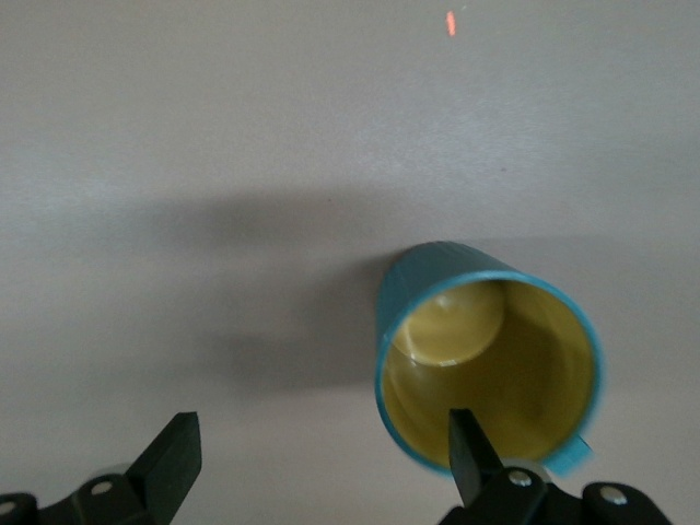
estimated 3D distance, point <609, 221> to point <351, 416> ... 178 millimeters
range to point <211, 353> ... 241 millimeters
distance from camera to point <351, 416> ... 246 millimeters
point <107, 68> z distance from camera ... 216 millimeters
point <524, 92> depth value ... 212 millimeters
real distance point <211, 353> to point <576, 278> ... 207 millimeters
